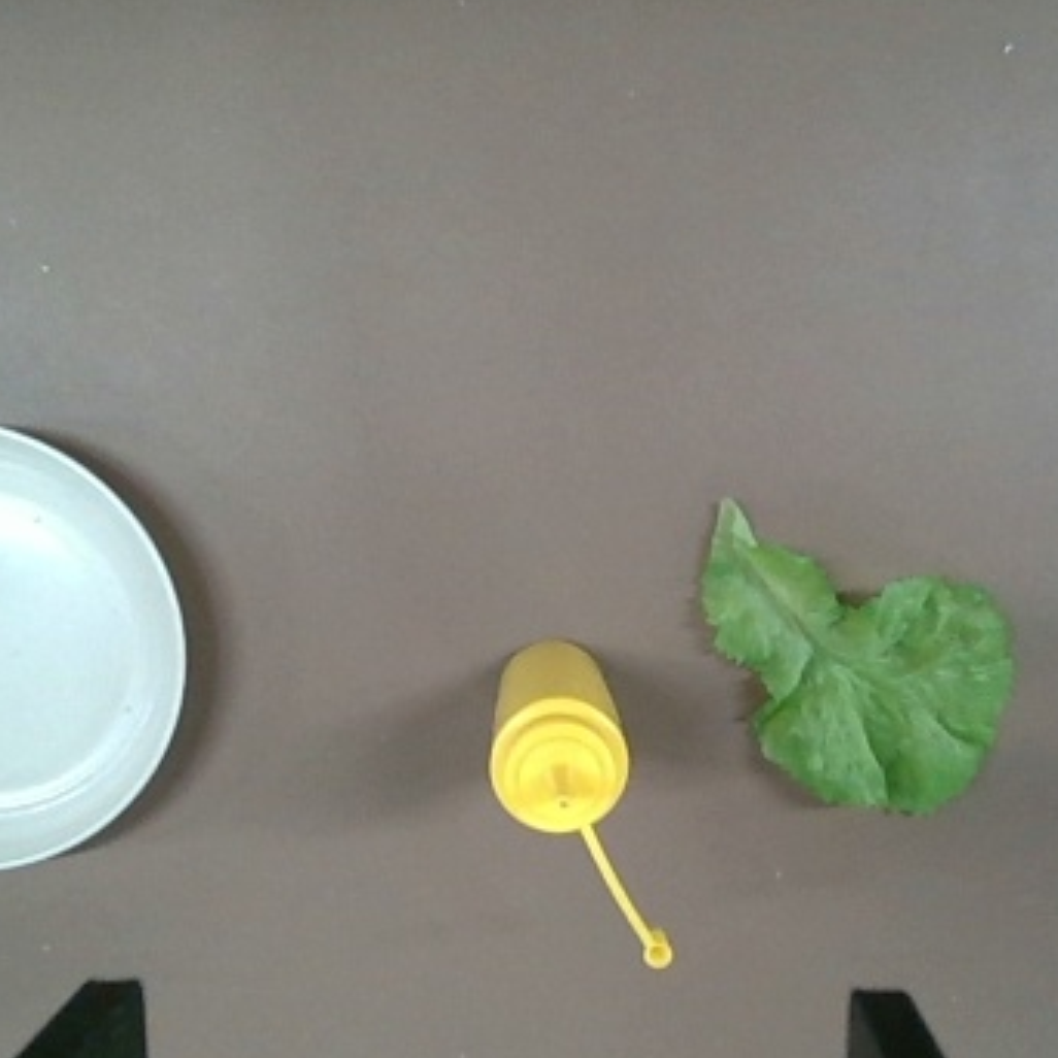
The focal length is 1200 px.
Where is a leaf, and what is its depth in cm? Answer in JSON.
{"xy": [861, 660], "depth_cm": 54.0}
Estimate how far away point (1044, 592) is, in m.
0.553
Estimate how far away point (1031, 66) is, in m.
0.525
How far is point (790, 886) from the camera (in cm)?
56.6
